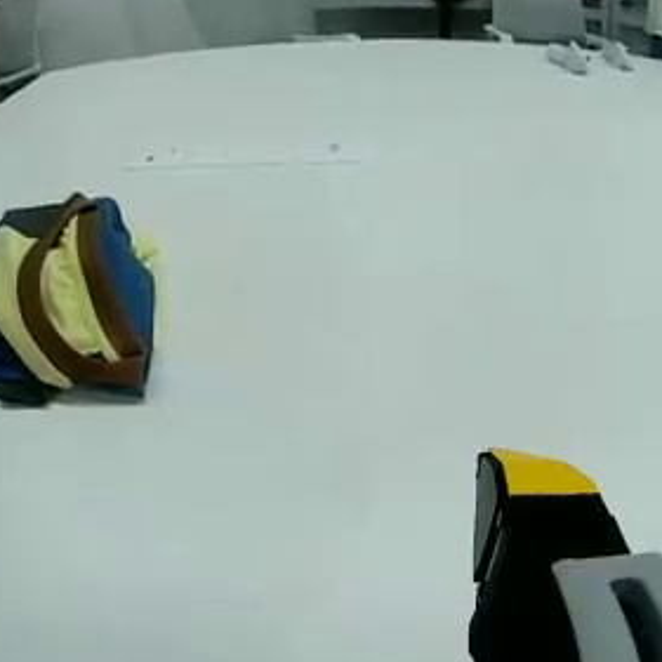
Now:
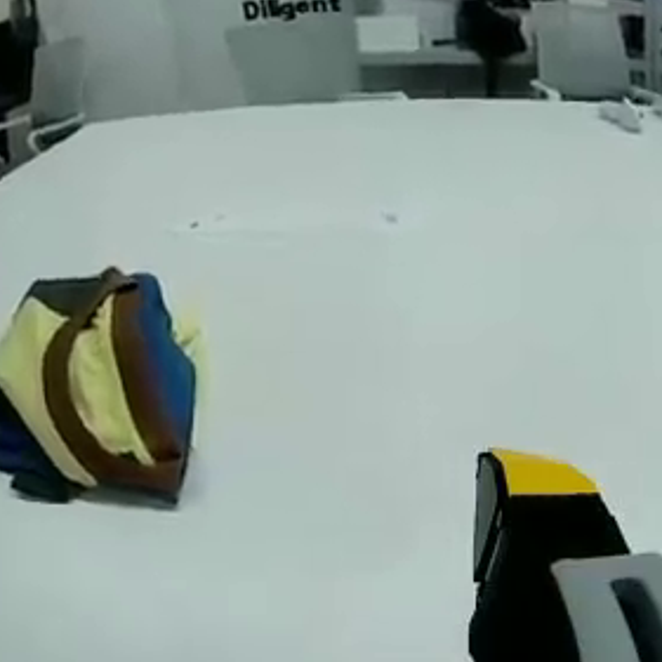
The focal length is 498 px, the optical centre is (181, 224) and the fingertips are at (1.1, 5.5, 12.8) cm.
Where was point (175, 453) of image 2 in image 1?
[139, 351]
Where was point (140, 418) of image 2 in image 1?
[106, 322]
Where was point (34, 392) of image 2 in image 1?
[10, 308]
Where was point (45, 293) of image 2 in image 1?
[16, 220]
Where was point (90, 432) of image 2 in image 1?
[63, 338]
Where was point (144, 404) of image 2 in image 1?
[110, 310]
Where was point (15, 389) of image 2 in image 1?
out of view
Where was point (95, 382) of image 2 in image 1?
[65, 295]
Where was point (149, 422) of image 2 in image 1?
[115, 326]
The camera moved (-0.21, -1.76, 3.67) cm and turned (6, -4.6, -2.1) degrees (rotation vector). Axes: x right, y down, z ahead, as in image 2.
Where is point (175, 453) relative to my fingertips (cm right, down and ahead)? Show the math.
In image 1: (139, 351)
Lens distortion: too large to triangulate
Depth by eye ≈ 26.6 cm
Right of the camera ≈ -0.3 cm
Down from the camera ≈ 13.2 cm
From the fingertips = (right, down, depth) - fingertips = (-0.3, 13.2, 26.6) - (1.1, 5.5, 12.8) = (-1.4, 7.7, 13.8) cm
If I closed now, would that point be between the fingertips? no
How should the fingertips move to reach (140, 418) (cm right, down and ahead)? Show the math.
In image 1: (106, 322)
Lens distortion: too large to triangulate
Depth by eye ≈ 28.2 cm
Right of the camera ≈ -2.5 cm
Down from the camera ≈ 11.6 cm
From the fingertips = (right, down, depth) - fingertips = (-2.5, 11.6, 28.2) - (1.1, 5.5, 12.8) = (-3.6, 6.1, 15.4) cm
If I closed now, would that point be between the fingertips? no
